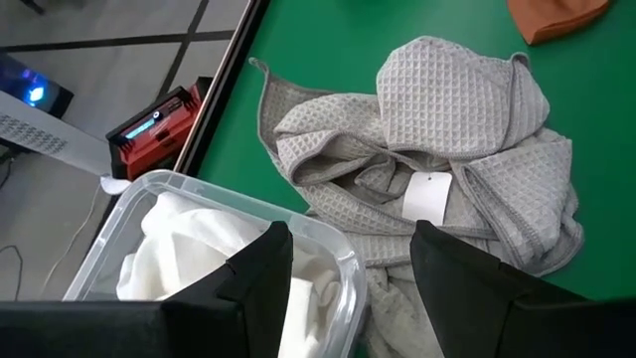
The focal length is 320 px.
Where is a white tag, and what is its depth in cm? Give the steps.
Position in the image: (427, 195)
Opposite edges: (405, 191), (446, 200)
Size in pixels = sqrt((446 - 405)^2 + (200 - 191)^2) = 42 px
True size: about 3.5 cm
Distance = focal length * true size / size in pixels = 320 * 3.5 / 42 = 26.7 cm
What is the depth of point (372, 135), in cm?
30.1
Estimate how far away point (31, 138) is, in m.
1.361
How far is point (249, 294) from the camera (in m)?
0.062
